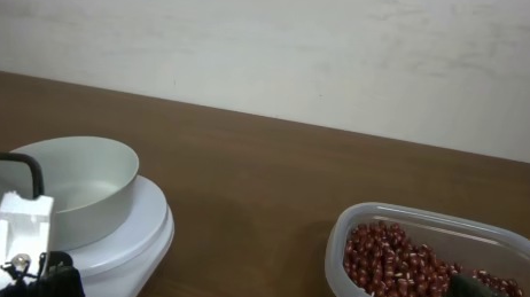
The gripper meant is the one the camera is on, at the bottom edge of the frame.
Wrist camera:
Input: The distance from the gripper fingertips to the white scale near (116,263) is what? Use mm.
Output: approx. 232 millimeters
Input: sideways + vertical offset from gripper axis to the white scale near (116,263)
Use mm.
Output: 119 millimeters left, 127 millimeters down
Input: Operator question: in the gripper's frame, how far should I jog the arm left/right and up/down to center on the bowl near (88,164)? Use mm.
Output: 174 millimeters left, 88 millimeters down
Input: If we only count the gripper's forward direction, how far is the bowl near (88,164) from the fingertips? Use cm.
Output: approx. 24.7 centimeters
